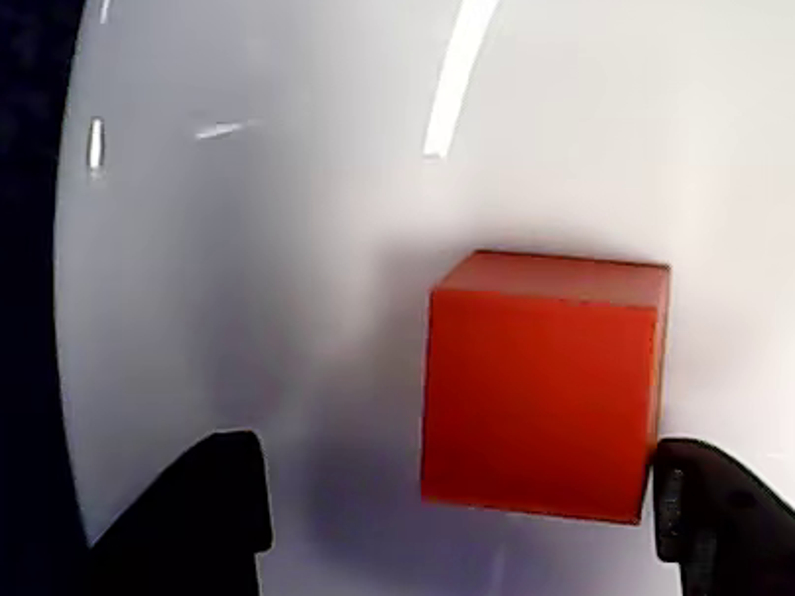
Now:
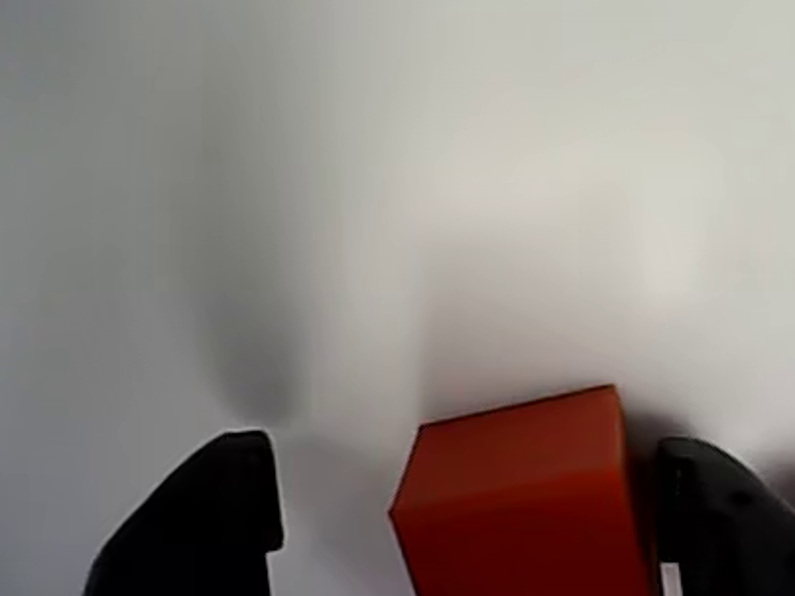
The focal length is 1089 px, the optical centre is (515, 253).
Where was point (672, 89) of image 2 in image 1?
out of view
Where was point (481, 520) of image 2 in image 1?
moved
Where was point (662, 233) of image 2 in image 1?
out of view
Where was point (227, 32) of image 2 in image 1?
out of view
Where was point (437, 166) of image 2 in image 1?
out of view
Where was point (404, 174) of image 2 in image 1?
out of view
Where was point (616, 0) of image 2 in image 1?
out of view
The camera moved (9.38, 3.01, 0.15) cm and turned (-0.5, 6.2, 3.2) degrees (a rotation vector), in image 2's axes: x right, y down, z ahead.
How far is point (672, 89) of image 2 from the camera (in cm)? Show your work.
Same point in image 1: out of view, so can't triangulate
Estimated depth ≈ 11.1 cm
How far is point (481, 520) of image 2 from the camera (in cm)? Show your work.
Same point in image 1: it moved, so can't triangulate
Estimated depth ≈ 9.7 cm
